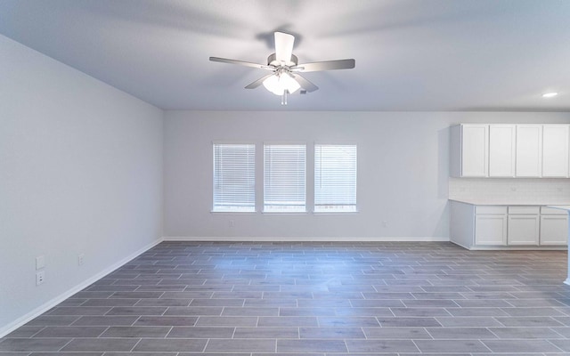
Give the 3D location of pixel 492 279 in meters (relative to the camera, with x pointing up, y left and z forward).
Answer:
(-1.33, -2.73, 3.54)

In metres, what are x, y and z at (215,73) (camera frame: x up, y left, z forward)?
(1.25, 0.83, 3.21)

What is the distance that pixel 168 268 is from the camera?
12.8ft

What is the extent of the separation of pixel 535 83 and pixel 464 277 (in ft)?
8.90

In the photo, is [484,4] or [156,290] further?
[156,290]

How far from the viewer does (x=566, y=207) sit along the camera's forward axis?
10.9ft

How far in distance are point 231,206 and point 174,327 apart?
301 centimetres

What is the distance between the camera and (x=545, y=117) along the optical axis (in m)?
5.27

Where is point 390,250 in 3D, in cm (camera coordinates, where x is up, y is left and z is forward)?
(-128, -186, 476)

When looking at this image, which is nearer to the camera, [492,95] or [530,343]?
[530,343]

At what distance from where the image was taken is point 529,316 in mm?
2648

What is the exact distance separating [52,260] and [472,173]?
6364mm

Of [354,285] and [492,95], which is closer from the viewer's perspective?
[354,285]

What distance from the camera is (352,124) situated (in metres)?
5.33

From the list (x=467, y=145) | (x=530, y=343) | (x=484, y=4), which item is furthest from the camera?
(x=467, y=145)

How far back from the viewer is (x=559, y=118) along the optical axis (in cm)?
526

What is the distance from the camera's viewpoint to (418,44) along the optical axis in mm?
2451

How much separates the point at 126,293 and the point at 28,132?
1959 millimetres

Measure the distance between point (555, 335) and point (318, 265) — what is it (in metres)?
2.49

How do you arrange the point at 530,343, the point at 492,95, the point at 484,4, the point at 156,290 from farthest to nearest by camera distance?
the point at 492,95, the point at 156,290, the point at 530,343, the point at 484,4

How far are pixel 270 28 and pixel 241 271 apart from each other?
9.94 feet

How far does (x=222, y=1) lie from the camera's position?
1823mm

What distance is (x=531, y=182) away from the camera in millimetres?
5266
